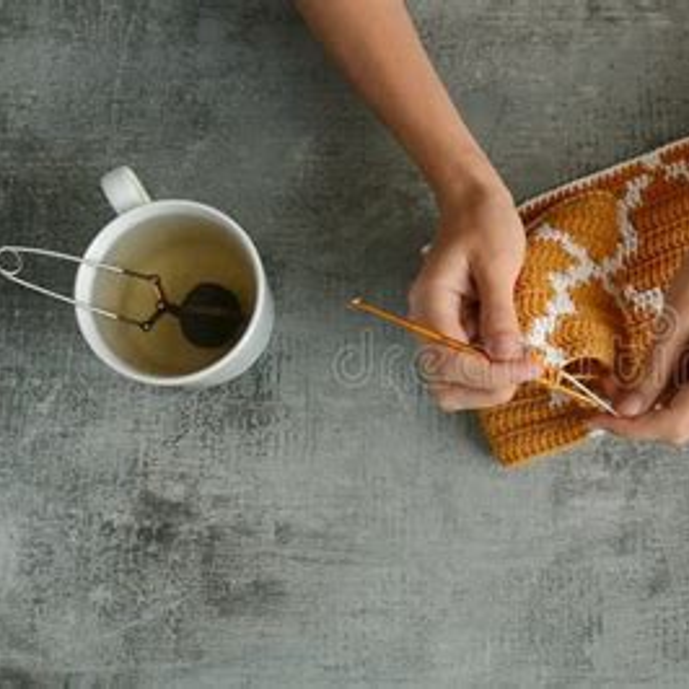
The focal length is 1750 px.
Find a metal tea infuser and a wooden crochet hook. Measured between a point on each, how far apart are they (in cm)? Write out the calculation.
Metal tea infuser: pixel (192, 312), depth ≈ 83.3 cm
Wooden crochet hook: pixel (480, 353), depth ≈ 77.7 cm
Offset across the image ≈ 14.1 cm
Depth offset = 83.3 - 77.7 = 5.6 cm
Straight-line distance = sqrt(offset across the image^2 + depth offset^2) = sqrt(14.1^2 + 5.6^2) = 15.2 cm
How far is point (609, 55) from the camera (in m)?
0.912
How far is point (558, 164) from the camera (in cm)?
90.3
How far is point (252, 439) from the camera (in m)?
0.874
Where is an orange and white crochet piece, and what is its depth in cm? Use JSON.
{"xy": [646, 249], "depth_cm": 88.8}
